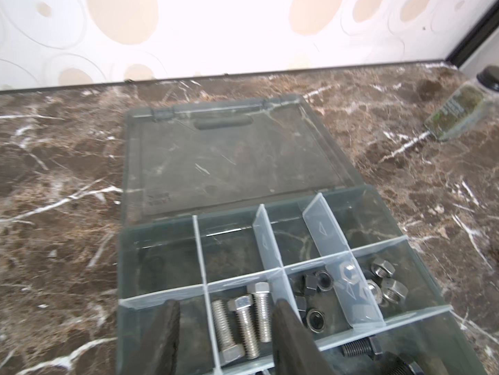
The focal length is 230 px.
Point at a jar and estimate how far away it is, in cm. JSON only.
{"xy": [477, 96], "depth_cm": 34.5}
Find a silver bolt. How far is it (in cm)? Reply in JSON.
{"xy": [259, 289], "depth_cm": 23.8}
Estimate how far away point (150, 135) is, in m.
0.36
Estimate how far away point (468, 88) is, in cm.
35.4
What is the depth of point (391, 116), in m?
0.43
